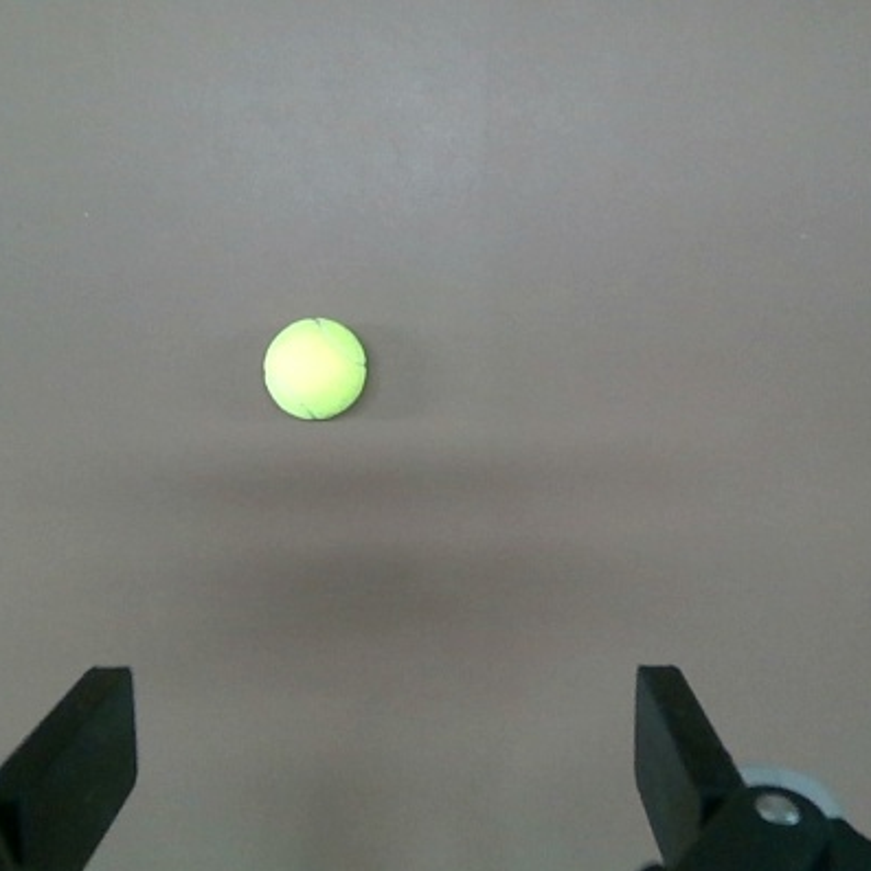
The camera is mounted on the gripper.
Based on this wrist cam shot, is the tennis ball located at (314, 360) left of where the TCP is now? Yes
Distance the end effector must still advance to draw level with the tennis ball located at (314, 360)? 0.380 metres ahead.
